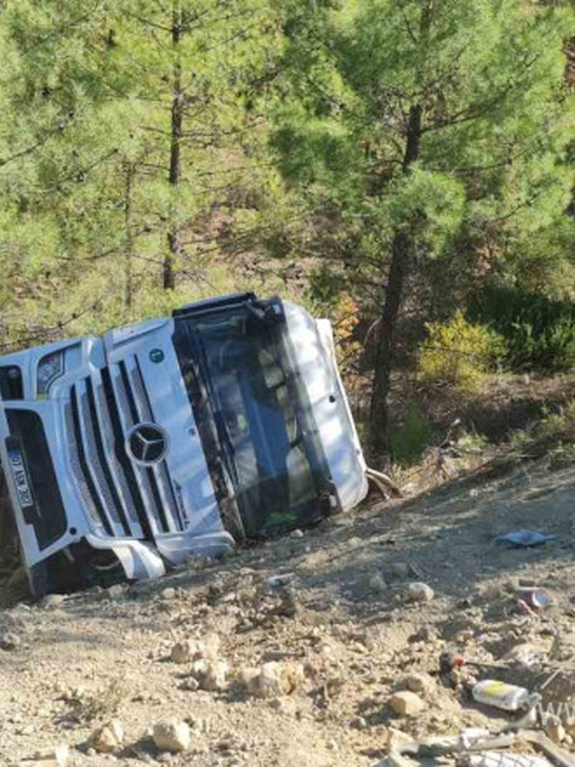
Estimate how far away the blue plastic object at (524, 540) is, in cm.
607.8
